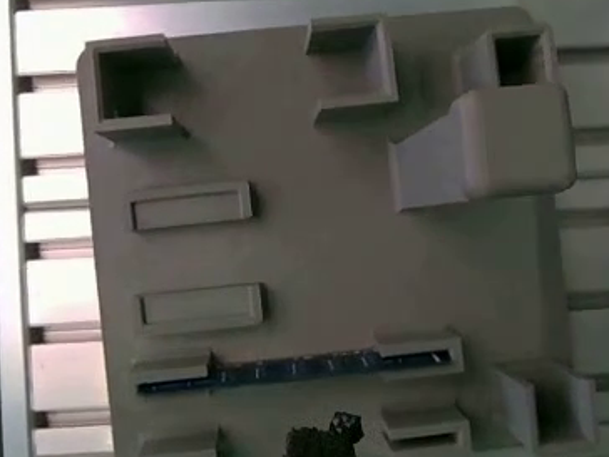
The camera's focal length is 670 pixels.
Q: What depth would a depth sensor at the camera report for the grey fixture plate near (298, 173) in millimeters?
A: 309
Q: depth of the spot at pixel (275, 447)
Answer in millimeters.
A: 311
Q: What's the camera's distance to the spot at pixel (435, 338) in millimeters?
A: 294
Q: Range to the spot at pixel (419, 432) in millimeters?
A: 291
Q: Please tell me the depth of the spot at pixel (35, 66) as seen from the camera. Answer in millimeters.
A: 309
